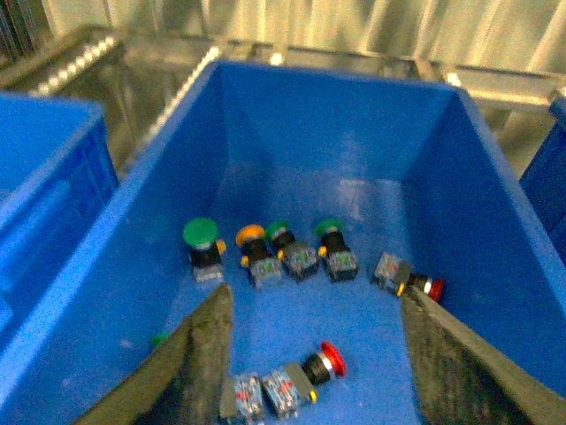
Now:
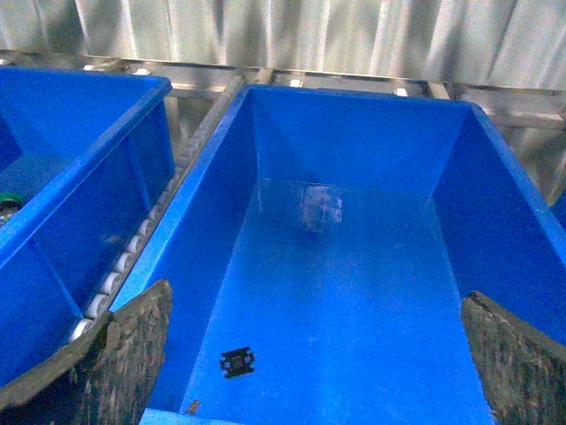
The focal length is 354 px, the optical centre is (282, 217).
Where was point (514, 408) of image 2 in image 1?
on the gripper
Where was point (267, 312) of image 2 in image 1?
hidden
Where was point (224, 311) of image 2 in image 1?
hidden
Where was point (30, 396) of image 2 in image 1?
on the gripper
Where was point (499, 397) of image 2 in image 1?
on the gripper
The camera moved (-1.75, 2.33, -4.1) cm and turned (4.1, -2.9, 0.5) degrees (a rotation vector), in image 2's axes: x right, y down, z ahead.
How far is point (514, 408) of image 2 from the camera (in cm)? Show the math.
In image 1: it moves with the camera, so can't triangulate
Depth by eye ≈ 8.2 cm
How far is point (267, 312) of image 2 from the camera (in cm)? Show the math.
In image 1: hidden, so can't triangulate
Depth by eye ≈ 44.3 cm
